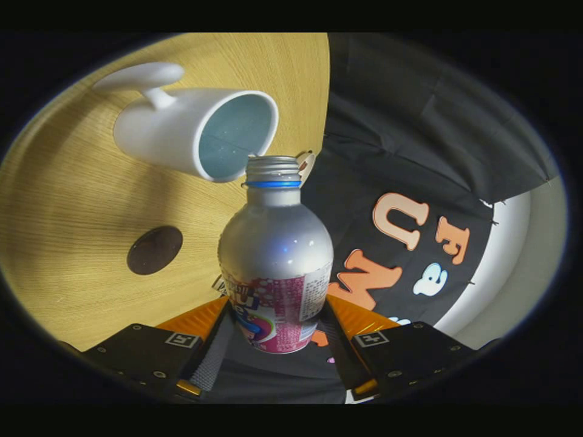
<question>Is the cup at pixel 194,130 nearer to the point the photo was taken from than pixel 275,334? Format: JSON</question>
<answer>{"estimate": true}</answer>
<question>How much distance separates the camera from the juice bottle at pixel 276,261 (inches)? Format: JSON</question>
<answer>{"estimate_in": 3.4}</answer>
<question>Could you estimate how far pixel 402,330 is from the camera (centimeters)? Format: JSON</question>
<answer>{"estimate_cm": 7.2}</answer>
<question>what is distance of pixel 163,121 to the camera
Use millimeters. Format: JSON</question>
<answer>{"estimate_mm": 69}</answer>
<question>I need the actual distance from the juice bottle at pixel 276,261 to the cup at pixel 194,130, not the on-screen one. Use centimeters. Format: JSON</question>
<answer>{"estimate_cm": 7.6}</answer>
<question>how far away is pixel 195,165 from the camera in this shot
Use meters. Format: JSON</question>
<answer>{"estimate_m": 0.077}</answer>
